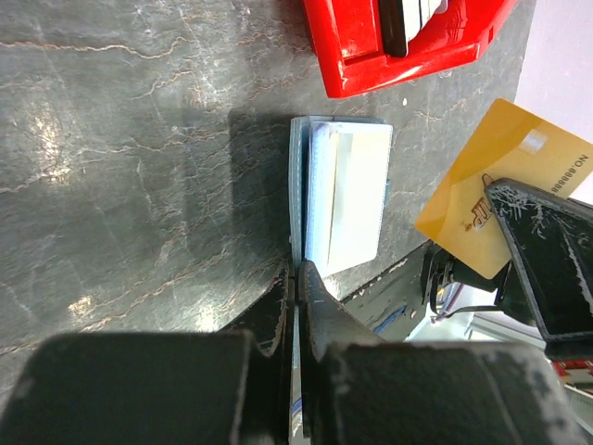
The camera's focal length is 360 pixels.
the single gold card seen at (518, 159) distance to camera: 179 mm
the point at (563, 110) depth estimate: 615 mm
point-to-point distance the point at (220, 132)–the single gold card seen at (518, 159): 145 mm
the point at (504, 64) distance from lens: 520 mm
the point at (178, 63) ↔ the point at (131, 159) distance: 40 mm
